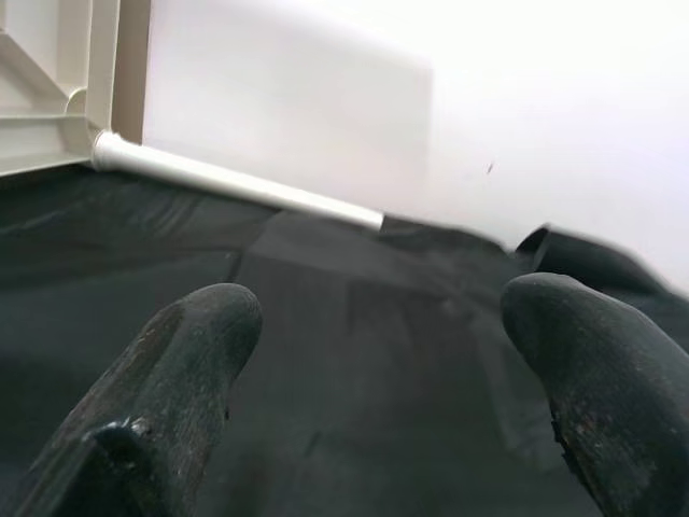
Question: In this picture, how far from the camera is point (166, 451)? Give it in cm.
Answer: Maybe 6.1cm.

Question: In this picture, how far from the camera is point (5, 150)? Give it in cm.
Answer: Maybe 41.4cm.

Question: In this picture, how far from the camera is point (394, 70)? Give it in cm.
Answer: Maybe 59.7cm.

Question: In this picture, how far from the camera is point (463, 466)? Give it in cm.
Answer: Maybe 20.6cm.

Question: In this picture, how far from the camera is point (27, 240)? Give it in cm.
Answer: Maybe 33.7cm.

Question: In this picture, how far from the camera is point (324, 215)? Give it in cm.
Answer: Maybe 51.2cm.

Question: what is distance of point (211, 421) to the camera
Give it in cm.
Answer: 7.6cm or so.

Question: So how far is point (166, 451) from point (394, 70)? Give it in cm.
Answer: They're about 61.1cm apart.

